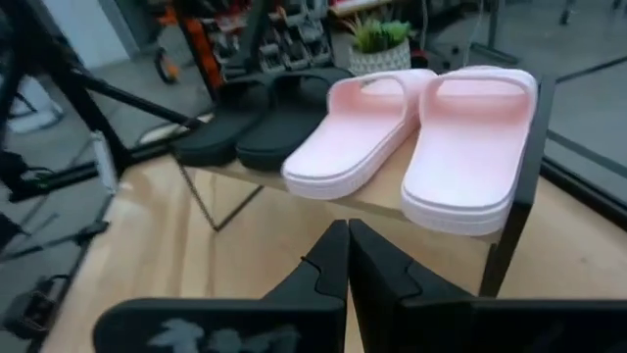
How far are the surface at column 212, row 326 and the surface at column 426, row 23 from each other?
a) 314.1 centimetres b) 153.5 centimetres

a

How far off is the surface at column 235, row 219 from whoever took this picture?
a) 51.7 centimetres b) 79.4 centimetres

a

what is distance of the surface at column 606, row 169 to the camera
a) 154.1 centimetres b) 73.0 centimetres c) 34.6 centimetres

a

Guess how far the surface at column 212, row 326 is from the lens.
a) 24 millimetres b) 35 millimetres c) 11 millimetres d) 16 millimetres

b

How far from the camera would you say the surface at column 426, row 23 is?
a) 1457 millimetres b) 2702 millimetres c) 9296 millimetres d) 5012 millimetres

b

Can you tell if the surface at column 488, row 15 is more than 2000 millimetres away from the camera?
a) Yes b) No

a

